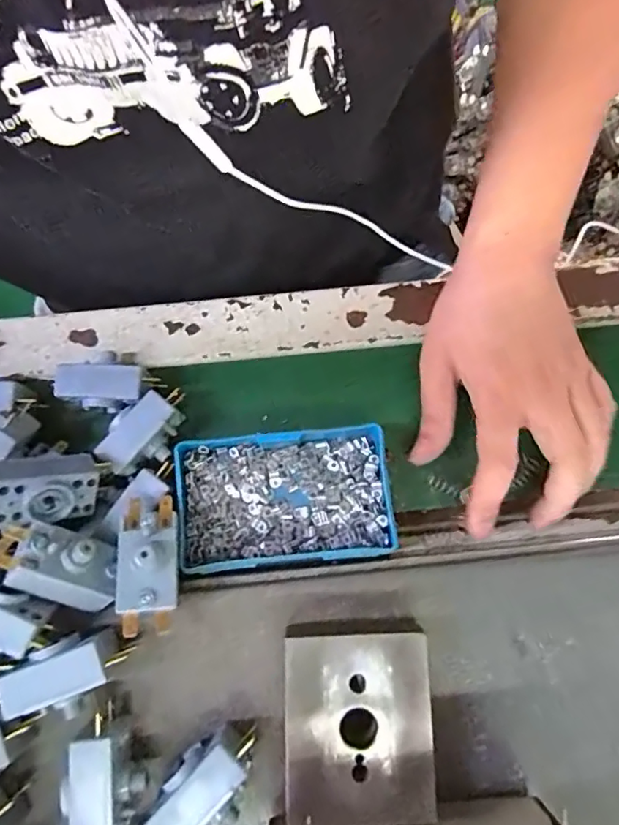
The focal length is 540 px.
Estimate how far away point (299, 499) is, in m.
0.295
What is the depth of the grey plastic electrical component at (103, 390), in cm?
31.0
